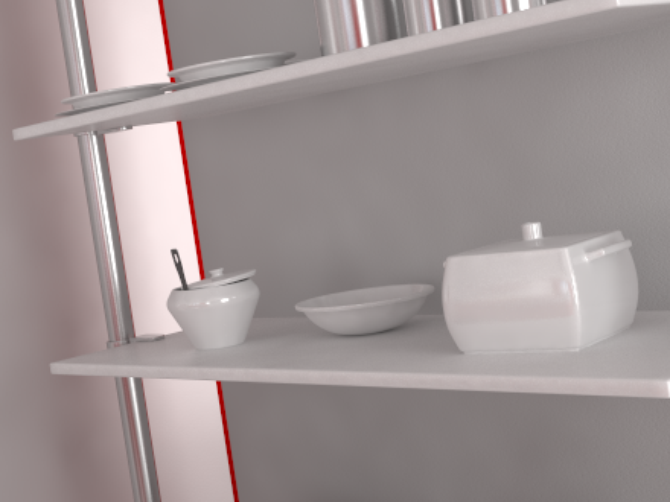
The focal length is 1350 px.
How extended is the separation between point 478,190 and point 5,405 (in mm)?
1392

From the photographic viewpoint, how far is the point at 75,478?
3515 millimetres

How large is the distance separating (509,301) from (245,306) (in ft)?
2.30

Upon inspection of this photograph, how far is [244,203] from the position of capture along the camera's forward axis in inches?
127

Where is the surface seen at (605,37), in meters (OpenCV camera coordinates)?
(0.47, -0.38, 2.48)

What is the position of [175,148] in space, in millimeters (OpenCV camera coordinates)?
(-450, -292, 3812)

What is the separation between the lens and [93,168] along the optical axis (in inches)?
120

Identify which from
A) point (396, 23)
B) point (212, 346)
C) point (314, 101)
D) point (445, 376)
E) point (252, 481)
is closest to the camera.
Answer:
point (445, 376)

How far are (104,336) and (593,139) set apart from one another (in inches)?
62.5

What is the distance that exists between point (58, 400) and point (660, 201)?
1719mm

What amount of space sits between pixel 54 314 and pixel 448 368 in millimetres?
1645

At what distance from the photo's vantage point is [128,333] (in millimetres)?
3089

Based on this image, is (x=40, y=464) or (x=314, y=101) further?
(x=40, y=464)

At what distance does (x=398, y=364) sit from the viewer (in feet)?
7.32

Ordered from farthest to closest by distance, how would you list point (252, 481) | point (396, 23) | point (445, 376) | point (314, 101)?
point (252, 481) > point (314, 101) > point (396, 23) > point (445, 376)

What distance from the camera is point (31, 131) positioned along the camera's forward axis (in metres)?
2.77

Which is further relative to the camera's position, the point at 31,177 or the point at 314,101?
the point at 31,177

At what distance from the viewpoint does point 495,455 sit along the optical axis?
9.18 ft

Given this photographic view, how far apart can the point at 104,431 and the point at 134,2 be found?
1.19 meters

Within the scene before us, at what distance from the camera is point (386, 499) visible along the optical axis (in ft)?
9.97

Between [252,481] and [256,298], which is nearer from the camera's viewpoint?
[256,298]

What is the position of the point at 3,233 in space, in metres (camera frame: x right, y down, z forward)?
(-0.85, -0.05, 3.40)

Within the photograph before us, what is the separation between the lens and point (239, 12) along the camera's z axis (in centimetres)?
313
